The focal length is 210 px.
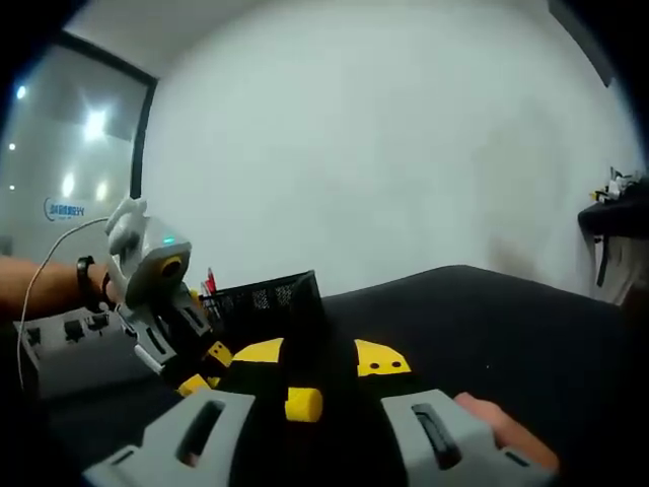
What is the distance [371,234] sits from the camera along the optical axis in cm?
58.2

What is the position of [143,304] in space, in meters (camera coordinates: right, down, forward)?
(-0.165, 0.058, 0.141)

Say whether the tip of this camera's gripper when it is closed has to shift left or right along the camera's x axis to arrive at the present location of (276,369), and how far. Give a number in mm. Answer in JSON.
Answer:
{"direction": "left", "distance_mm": 30}

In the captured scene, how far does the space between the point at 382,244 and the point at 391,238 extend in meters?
0.03

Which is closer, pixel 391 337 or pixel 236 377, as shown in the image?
pixel 236 377

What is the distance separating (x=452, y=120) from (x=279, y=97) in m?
0.60

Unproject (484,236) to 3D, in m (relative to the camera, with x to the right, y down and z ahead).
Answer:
(0.481, -0.017, 0.504)

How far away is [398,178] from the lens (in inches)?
22.19

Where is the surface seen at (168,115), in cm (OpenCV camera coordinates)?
(-81.8, -68.2, 77.8)

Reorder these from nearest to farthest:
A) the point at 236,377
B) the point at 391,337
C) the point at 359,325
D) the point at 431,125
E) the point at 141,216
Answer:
the point at 236,377, the point at 141,216, the point at 391,337, the point at 359,325, the point at 431,125

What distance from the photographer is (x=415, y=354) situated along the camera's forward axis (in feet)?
0.60

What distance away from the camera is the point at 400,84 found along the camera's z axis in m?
0.55

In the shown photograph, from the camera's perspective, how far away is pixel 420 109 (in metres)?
0.54

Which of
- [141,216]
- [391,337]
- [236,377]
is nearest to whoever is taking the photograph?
[236,377]

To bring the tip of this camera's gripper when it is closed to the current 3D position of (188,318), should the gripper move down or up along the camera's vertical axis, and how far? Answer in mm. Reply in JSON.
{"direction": "down", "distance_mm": 21}

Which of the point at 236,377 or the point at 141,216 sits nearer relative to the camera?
the point at 236,377

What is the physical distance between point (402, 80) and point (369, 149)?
313 millimetres

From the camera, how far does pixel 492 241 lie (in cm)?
49.6

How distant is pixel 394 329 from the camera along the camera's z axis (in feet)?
0.85

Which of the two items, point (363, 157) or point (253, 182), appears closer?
point (363, 157)

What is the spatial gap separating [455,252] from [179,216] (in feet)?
3.23

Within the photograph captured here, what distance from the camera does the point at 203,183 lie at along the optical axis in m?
0.70

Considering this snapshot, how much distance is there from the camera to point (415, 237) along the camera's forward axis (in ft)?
1.83

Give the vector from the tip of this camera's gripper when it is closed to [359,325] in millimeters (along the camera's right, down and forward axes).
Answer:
(48, 74, 188)

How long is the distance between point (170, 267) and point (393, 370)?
0.18 metres

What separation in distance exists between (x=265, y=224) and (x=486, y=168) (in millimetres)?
720

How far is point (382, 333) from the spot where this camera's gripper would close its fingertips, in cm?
16.3
